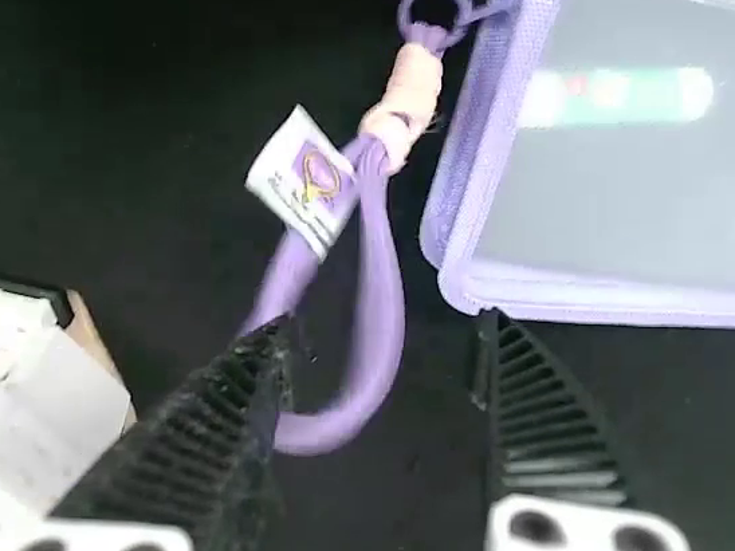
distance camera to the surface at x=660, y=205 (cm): 25.2
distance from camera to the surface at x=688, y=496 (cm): 31.3
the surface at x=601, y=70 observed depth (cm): 22.6
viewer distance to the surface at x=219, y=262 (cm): 22.9
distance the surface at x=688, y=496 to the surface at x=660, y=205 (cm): 15.7
